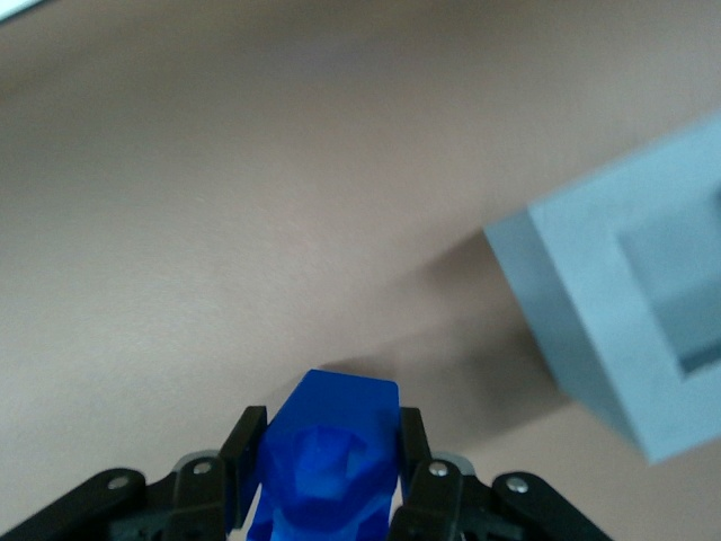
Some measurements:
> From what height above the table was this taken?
22.2 centimeters.
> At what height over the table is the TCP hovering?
6.9 centimeters.
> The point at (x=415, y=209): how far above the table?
0.0 centimeters.
